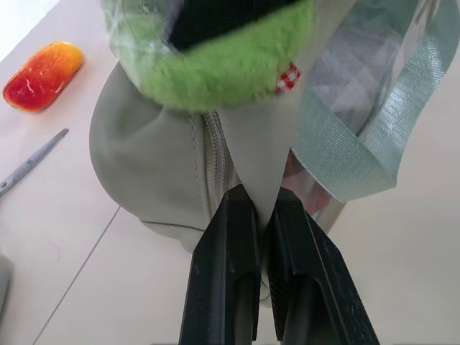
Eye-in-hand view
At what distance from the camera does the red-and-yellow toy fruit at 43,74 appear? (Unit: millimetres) 357 millimetres from the camera.
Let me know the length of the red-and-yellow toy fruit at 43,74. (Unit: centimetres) Estimated 11.3 centimetres.
